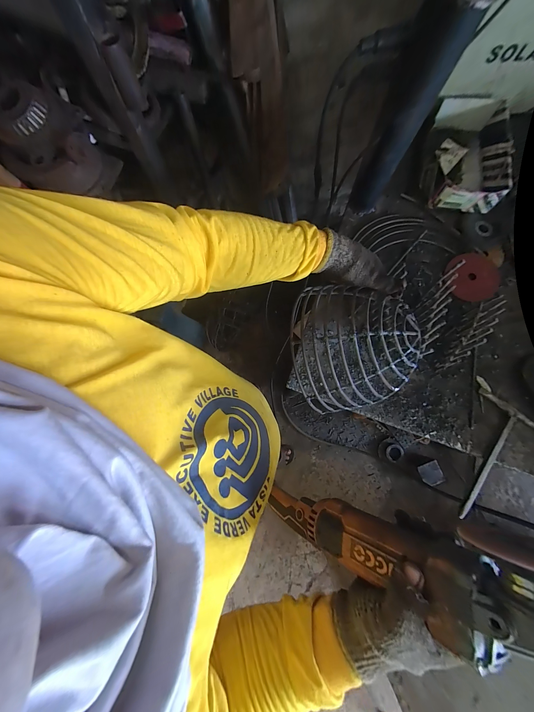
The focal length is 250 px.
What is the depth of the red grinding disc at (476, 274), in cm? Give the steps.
Edges: (445, 272), (500, 272)
Real size: about 11.2 cm
Size in the image = 500 - 445 = 55 px
Distance from the camera = focal length * real size / size in the image = 250 * 11.2 / 55 = 50.9 cm
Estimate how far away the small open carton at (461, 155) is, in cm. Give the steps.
Edges: (467, 96), (467, 212)
Real size: about 24.7 cm
Size in the image = 212 - 96 = 116 px
Distance from the camera = focal length * real size / size in the image = 250 * 24.7 / 116 = 53.2 cm
